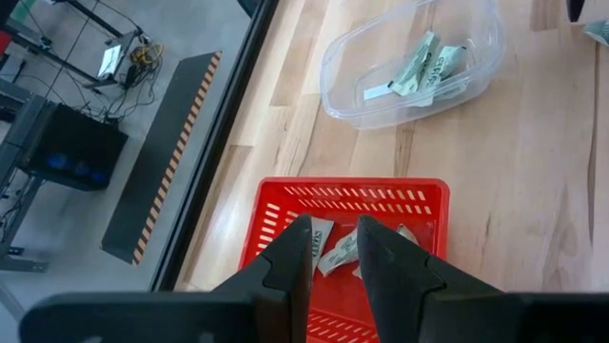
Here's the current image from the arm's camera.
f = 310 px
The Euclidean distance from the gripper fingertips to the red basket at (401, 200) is 5.0 in.
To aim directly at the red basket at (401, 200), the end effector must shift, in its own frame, down.
